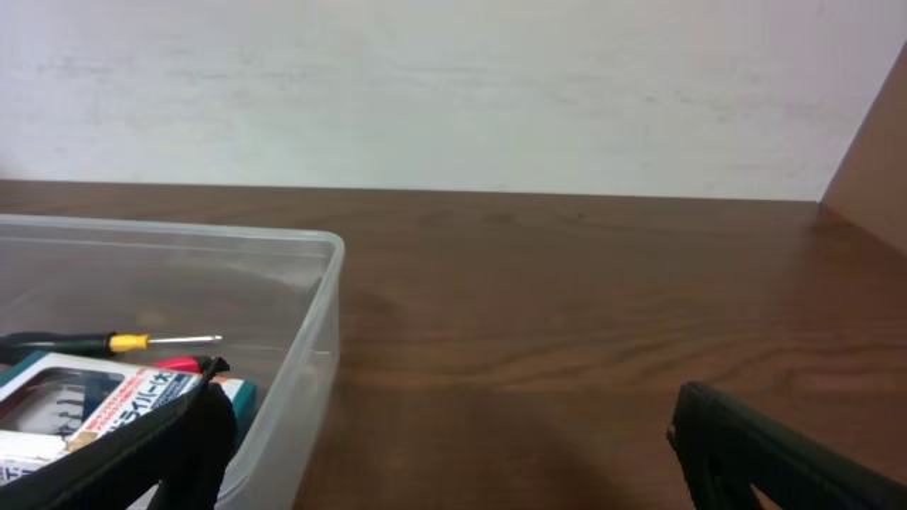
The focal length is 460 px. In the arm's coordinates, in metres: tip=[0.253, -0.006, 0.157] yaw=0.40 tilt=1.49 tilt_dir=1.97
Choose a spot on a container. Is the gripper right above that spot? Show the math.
Container: pixel (99, 275)
Going straight down, the gripper lands: below the image
Offset right in the image ≈ -0.240 m
Offset up in the image ≈ 0.197 m
Image right, in the arm's axes = (cos(yaw), sin(yaw)) = (cos(0.40), sin(0.40)) = (0.921, 0.389)
Image up, in the arm's axes = (-sin(yaw), cos(yaw)) = (-0.389, 0.921)
Move = offset right · image right + offset up · image up = -0.240 · (0.921, 0.389) + 0.197 · (-0.389, 0.921) = (-0.298, 0.088) m
Target = tip + move = (0.253, -0.006) + (-0.298, 0.088) = (-0.045, 0.082) m
Length of the move = √((-0.298)² + 0.088²) = 0.311 m
Lined up (within 0.02 m)? 0.311 ≥ 0.02, so no
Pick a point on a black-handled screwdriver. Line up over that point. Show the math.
Black-handled screwdriver: pixel (95, 344)
Going straight down, the gripper lands: below the image
Offset right in the image ≈ -0.243 m
Offset up in the image ≈ 0.175 m
Image right, in the arm's axes = (cos(yaw), sin(yaw)) = (cos(0.40), sin(0.40)) = (0.921, 0.389)
Image up, in the arm's axes = (-sin(yaw), cos(yaw)) = (-0.389, 0.921)
Move = offset right · image right + offset up · image up = -0.243 · (0.921, 0.389) + 0.175 · (-0.389, 0.921) = (-0.292, 0.067) m
Target = tip + move = (0.253, -0.006) + (-0.292, 0.067) = (-0.039, 0.061) m
Length of the move = √((-0.292)² + 0.067²) = 0.300 m
Lined up already (within 0.02 m)? 0.300 ≥ 0.02, so no
